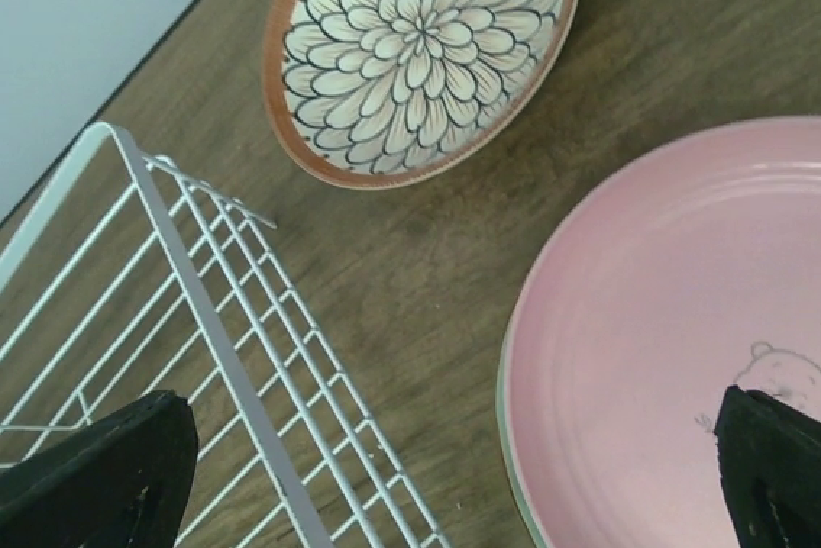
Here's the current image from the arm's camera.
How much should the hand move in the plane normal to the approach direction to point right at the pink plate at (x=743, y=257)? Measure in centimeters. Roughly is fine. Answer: It's 11 cm right and 3 cm down in the gripper's frame.
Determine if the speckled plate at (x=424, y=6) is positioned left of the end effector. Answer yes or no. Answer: Yes
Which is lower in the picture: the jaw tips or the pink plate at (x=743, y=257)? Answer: The jaw tips are lower in the picture.
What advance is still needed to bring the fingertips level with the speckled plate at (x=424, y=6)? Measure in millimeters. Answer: 289 mm ahead.
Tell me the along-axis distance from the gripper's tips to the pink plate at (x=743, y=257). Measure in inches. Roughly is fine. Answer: About 5 in.
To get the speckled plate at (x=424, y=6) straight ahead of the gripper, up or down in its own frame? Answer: It's up.
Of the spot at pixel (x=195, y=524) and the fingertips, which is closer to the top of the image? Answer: The fingertips are closer to the top edge than the spot at pixel (x=195, y=524).
